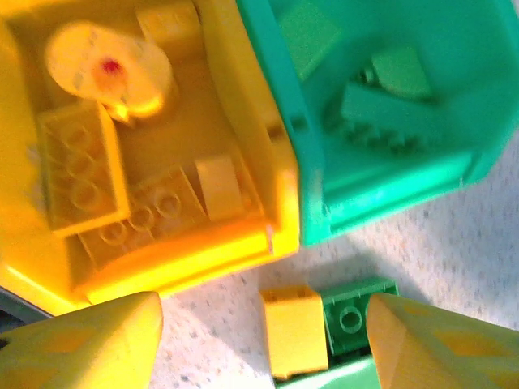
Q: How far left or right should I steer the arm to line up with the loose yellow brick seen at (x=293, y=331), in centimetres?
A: Roughly 1.6 cm right for the loose yellow brick seen at (x=293, y=331).
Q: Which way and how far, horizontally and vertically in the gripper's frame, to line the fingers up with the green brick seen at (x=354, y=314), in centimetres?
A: Aligning the claw with the green brick seen at (x=354, y=314) in gripper coordinates takes 5.4 cm right and 7.5 cm down.
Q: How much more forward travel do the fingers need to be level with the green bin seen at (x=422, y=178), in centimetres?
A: Close to 9.1 cm.
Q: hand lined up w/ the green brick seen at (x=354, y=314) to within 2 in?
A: Nope.
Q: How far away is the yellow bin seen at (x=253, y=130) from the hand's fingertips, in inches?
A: It measures 3.1 in.
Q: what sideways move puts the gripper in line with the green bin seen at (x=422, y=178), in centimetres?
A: Roughly 8.6 cm right for the green bin seen at (x=422, y=178).
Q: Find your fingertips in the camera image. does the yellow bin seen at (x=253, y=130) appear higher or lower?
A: The yellow bin seen at (x=253, y=130) is higher in the camera image.
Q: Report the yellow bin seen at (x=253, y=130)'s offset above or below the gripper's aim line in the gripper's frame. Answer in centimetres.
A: The gripper's vertical error to the yellow bin seen at (x=253, y=130), expressed in its own frame, is 3.5 cm up.
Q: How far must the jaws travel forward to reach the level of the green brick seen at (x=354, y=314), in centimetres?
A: 6.6 cm.
